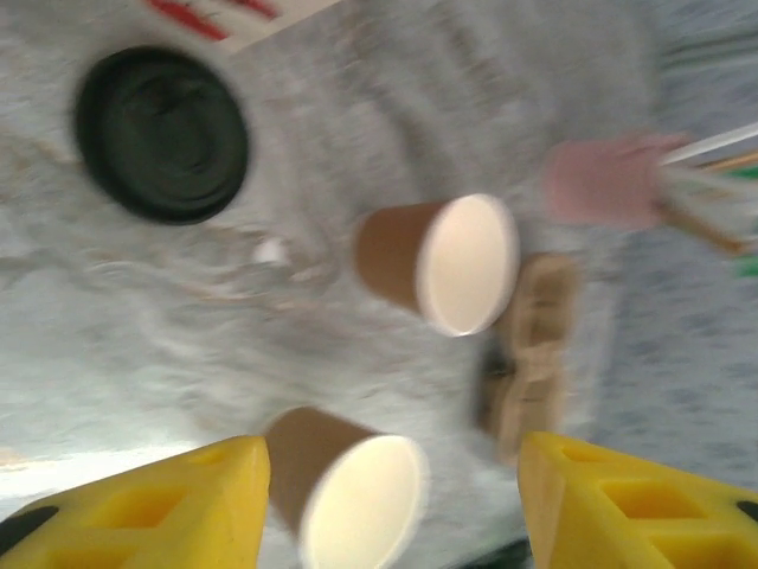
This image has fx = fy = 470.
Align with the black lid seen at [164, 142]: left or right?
left

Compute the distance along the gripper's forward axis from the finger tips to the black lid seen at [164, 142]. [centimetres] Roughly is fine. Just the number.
17

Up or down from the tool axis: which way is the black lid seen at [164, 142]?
up

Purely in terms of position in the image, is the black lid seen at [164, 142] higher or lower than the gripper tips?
higher

